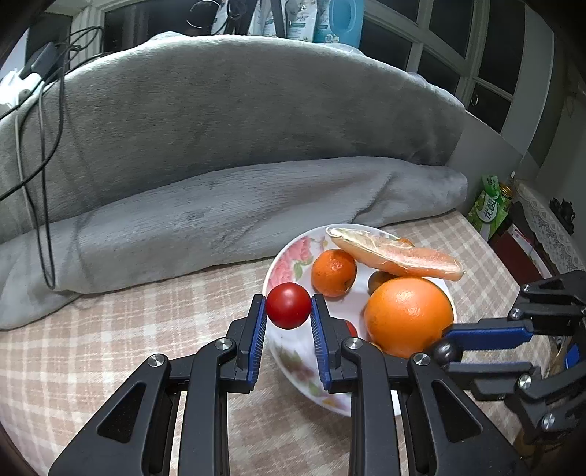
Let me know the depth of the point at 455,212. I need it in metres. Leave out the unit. 0.357
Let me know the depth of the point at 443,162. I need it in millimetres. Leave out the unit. 354
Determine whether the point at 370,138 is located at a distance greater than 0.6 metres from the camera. no
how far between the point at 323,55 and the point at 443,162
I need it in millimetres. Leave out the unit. 343
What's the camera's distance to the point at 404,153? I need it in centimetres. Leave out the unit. 29.5
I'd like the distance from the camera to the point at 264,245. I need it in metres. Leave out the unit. 0.219
